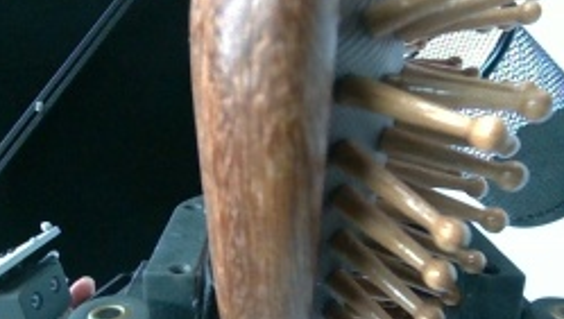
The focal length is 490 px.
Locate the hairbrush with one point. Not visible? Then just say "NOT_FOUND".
x=268, y=159
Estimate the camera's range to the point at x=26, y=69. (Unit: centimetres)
122.0cm
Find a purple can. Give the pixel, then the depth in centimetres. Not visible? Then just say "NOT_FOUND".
NOT_FOUND
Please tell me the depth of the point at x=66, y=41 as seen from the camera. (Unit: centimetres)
128.2cm
